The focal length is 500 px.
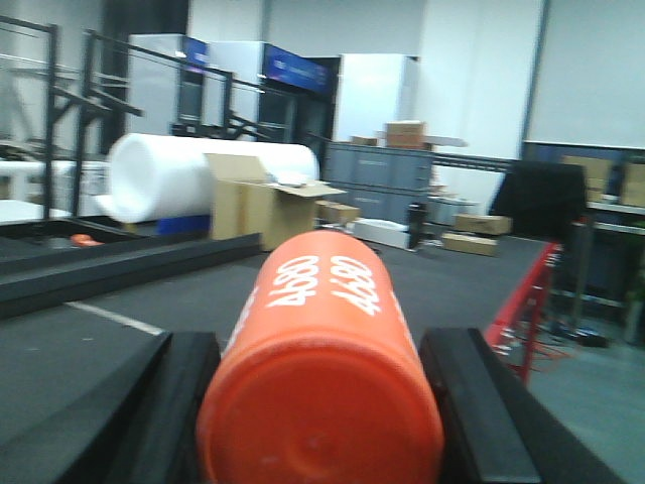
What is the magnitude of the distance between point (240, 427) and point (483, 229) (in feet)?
9.228

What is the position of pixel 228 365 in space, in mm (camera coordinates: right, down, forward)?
(-16, 28, 95)

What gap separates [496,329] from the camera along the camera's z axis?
4.366 feet

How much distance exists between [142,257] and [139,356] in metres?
1.374

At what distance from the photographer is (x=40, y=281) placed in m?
1.162

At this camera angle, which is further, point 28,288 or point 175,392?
point 28,288

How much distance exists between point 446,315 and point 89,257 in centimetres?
104.8

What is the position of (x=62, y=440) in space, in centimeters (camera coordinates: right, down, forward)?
(-3.6, 3.2, 7.2)

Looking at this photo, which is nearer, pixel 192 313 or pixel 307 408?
pixel 307 408

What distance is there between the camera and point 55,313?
115.2cm

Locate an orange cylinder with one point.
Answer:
(323,353)

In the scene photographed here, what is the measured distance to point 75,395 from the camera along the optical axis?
2.673 ft

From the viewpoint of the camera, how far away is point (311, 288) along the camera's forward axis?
12.3 cm

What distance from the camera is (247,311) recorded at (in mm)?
142

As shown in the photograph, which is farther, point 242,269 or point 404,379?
point 242,269

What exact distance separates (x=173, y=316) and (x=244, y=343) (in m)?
1.134

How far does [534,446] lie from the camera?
7.5 centimetres

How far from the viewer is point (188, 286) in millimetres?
1399
